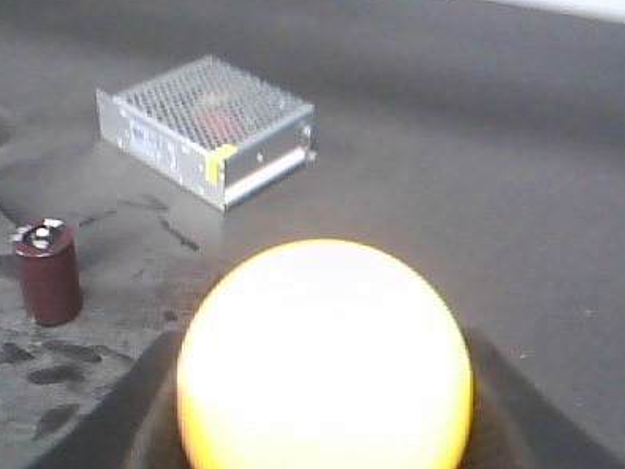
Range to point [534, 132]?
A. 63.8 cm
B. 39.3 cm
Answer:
A
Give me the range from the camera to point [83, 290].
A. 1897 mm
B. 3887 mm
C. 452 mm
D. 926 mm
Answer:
C
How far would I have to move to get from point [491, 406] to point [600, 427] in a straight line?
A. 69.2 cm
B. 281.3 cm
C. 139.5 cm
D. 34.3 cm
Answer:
D
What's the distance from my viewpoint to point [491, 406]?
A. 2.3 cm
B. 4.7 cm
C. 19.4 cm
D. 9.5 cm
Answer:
D
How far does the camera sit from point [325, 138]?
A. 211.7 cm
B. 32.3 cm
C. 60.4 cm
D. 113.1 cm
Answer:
C
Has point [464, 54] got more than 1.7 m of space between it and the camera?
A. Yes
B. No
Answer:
B
